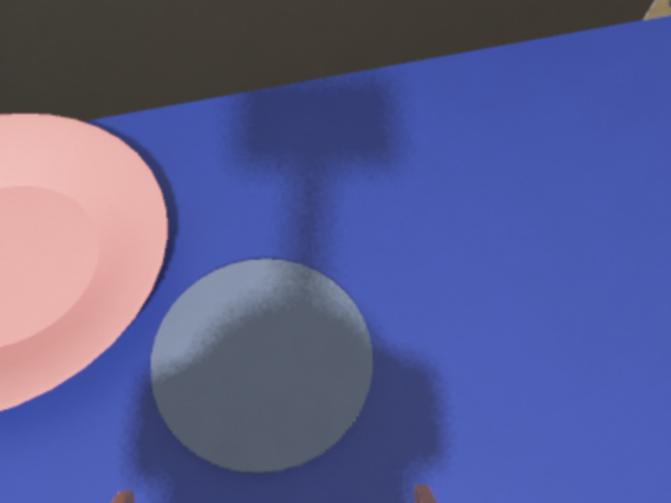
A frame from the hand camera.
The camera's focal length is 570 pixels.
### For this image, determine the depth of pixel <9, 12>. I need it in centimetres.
The depth of pixel <9, 12> is 59.2 cm.

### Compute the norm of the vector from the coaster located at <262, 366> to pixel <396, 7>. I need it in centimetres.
The coaster located at <262, 366> and pixel <396, 7> are 65.1 cm apart.

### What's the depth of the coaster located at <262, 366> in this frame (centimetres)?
The camera is separated from the coaster located at <262, 366> by 23.1 cm.

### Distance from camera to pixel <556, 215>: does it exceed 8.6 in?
Yes

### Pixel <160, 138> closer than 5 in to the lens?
No

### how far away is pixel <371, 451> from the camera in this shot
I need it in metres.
Seen from the camera, pixel <371, 451> lies at a depth of 0.222 m.

